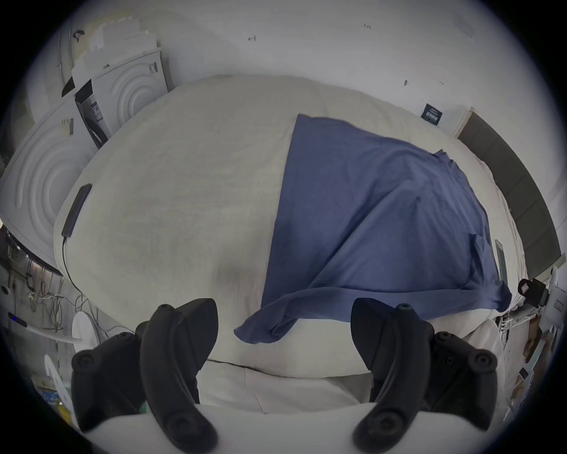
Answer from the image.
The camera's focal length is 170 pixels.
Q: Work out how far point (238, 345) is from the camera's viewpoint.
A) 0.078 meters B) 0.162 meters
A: B) 0.162 meters
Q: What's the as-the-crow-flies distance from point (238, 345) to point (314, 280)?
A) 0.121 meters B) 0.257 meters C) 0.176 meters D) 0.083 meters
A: A) 0.121 meters
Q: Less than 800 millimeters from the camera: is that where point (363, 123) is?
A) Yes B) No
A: A) Yes
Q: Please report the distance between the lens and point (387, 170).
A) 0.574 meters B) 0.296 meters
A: B) 0.296 meters
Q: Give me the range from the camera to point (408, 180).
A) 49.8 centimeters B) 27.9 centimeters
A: B) 27.9 centimeters
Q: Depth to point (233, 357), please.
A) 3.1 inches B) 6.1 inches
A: B) 6.1 inches
